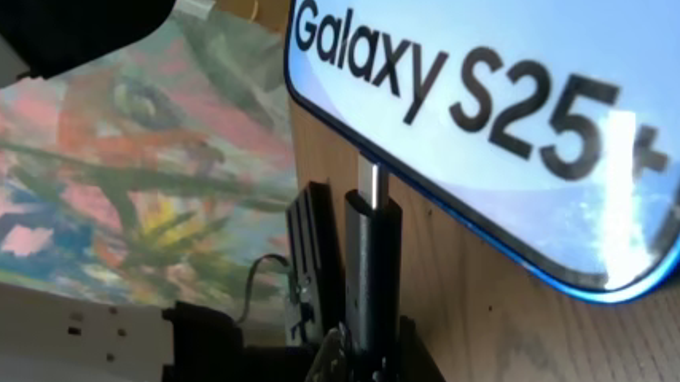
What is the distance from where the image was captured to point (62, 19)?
0.162 meters

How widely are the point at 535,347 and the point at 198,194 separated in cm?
96.3

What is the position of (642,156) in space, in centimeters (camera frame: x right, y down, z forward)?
(2.2, -0.2, 3.7)

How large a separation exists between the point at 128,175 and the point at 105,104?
201 mm

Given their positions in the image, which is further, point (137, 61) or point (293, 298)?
point (137, 61)

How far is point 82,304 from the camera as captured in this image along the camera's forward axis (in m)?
0.332

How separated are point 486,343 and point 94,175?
94.9cm

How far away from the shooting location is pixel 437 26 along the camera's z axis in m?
0.054

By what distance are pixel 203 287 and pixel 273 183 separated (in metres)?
0.503

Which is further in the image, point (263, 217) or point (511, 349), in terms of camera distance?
point (263, 217)

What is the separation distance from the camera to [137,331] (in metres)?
0.348

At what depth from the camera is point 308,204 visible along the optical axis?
548 millimetres

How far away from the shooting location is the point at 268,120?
0.998 meters

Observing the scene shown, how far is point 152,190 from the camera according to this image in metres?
1.121

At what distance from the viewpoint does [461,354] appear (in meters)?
0.343

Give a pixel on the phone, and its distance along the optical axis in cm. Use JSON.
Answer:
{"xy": [535, 40], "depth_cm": 4.3}

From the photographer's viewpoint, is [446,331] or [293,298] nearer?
[446,331]

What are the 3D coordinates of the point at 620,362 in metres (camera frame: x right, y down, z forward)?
(0.138, 0.084, 0.250)
